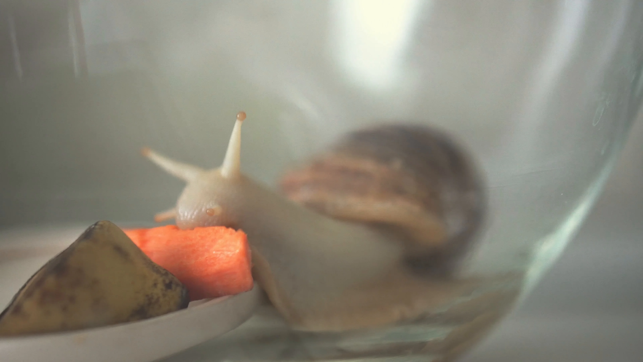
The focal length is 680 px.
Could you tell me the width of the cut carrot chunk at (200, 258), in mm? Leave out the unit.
16
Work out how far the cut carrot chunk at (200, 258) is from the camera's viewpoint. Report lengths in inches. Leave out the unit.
6
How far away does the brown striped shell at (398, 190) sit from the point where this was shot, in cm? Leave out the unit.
17
